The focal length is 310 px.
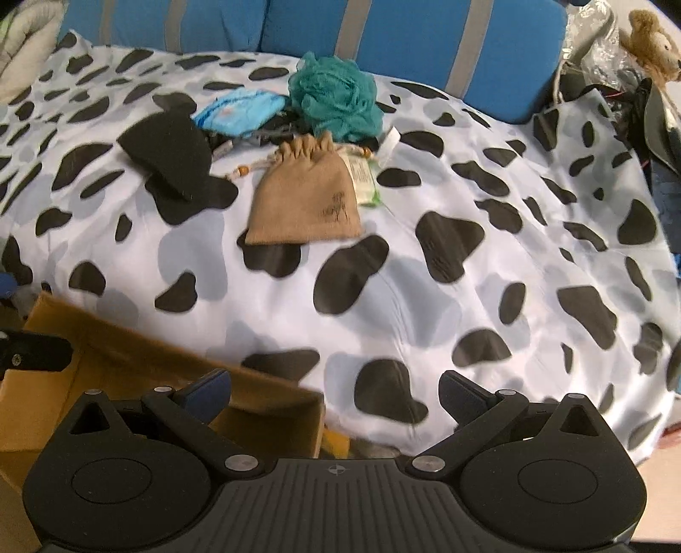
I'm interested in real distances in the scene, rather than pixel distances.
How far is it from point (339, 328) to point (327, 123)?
0.776ft

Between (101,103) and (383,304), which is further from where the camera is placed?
(101,103)

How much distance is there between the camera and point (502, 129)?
1.603ft

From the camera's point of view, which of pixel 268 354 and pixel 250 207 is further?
pixel 250 207

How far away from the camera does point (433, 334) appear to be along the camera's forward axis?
0.814 ft

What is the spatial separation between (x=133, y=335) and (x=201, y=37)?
0.652 meters

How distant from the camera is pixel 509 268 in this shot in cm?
29.2

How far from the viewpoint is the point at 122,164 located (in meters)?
0.285

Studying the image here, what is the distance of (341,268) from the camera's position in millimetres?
258

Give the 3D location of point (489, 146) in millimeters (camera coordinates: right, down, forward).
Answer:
(237, -231, 414)

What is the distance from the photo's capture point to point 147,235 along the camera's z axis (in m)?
0.251

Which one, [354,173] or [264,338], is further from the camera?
[354,173]

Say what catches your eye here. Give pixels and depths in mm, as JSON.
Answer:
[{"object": "box", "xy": [98, 365], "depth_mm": 242}, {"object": "tan pouch", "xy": [304, 197], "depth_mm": 269}]

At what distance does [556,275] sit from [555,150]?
316 millimetres

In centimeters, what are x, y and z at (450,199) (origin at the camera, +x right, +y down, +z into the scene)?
(12.3, -10.4, 31.7)

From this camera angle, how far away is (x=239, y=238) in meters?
0.263

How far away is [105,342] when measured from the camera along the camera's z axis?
8.59 inches

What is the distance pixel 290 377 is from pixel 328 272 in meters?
0.090
